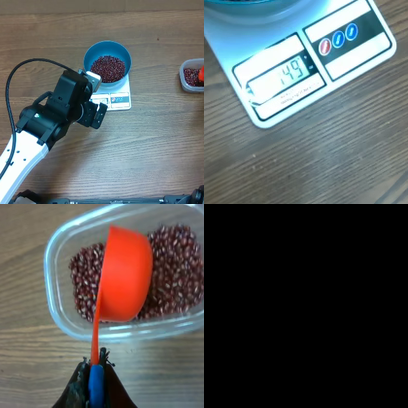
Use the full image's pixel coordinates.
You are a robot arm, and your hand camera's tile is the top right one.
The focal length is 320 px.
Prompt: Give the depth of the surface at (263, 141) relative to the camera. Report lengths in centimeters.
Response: About 29.4 centimeters

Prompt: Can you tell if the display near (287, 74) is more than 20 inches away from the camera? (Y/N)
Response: N

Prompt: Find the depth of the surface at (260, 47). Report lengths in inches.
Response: About 11.1 inches

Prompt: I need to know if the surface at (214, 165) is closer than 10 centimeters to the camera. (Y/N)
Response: N

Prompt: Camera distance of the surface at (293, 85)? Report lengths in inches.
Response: About 11.2 inches

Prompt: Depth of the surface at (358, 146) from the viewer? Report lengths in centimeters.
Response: About 29.9 centimeters

